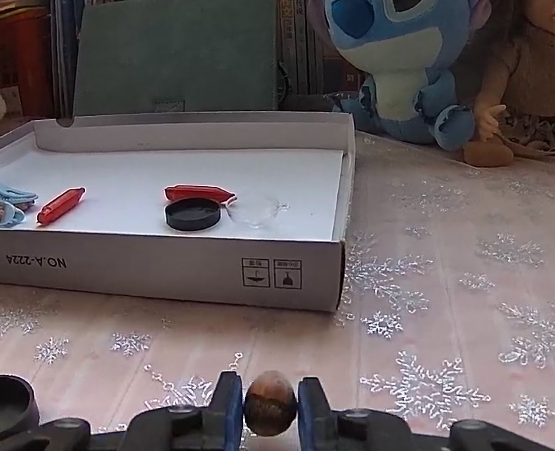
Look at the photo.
From this vantage point, how far off is the small brown nut?
Around 5.0 in.

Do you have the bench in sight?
No.

Of the spot at (417,289) and the spot at (337,20), which one is farther from the camera?
The spot at (337,20).

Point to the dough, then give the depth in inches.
Not in this picture.

